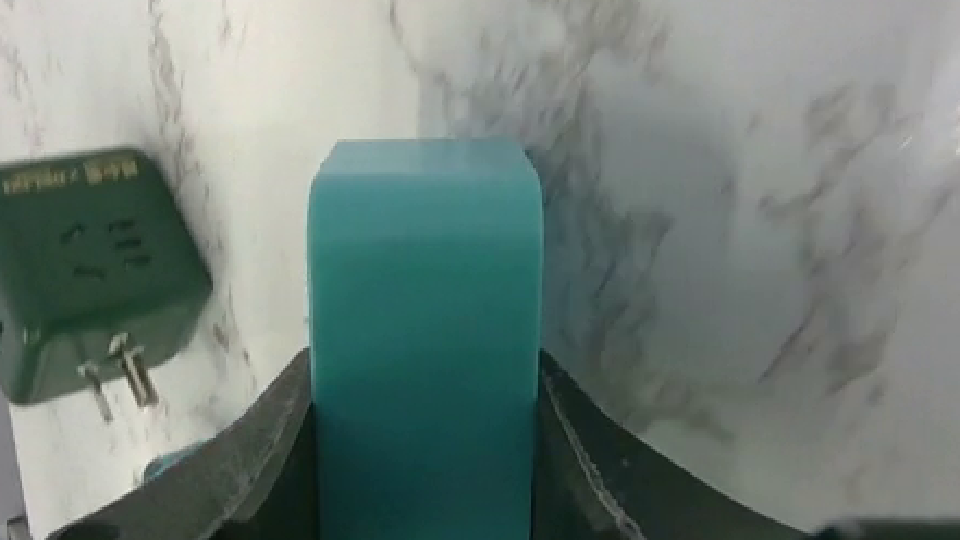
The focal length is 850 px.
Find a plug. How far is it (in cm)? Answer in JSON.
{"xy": [81, 268], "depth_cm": 24.0}
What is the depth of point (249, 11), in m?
0.213
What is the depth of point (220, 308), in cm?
26.2
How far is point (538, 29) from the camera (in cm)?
14.5
